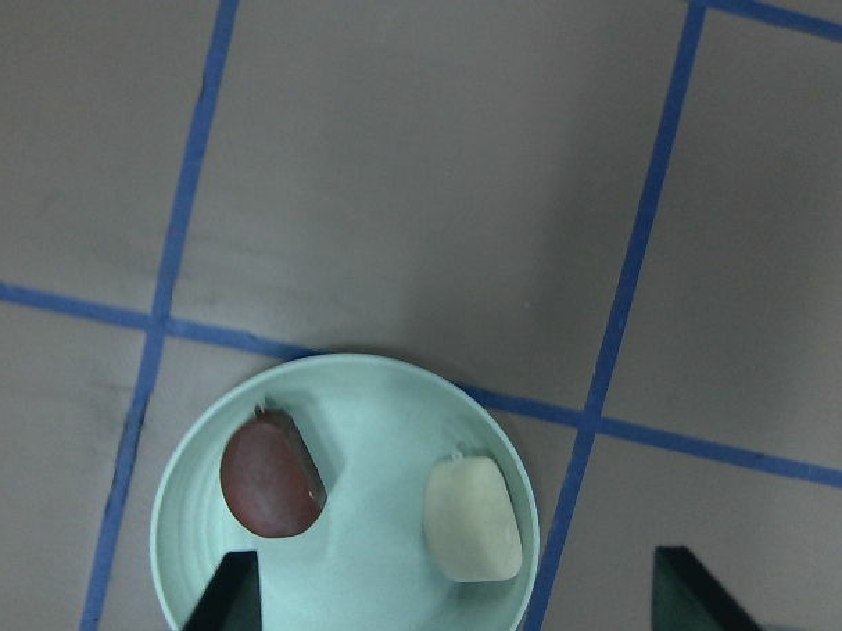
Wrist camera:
From the jaws, how far left or right is the plate @ [357, 592]? [m]
left 0.038

Looking at the wrist feed, should the fingers be moved up or down to point at the plate @ [357, 592]?
down

How far forward, along the gripper's axis, is the plate @ [357, 592] from the tips of the jaws? [m] Digits only.
0.188

